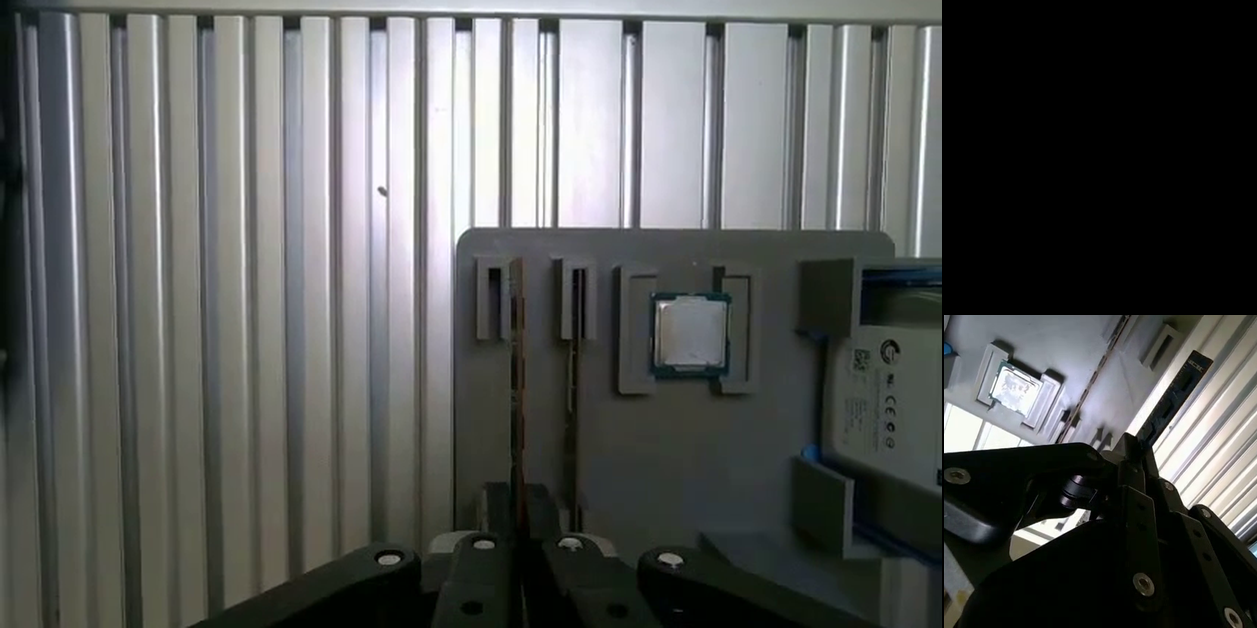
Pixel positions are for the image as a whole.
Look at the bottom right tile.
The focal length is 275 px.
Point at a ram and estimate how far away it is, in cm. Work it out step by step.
Pixel: (1177, 398)
Edges: (1138, 447), (1203, 356)
Span in pixels = √((1203 − 1138)² + (447 − 356)²) = 112 px
Real span ≈ 5.4 cm
Distance = focal length × real span ÷ span in pixels = 275 × 5.4 ÷ 112 = 13.3 cm
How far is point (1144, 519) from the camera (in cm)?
8.5
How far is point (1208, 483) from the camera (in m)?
0.305
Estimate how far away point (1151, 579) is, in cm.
6.4
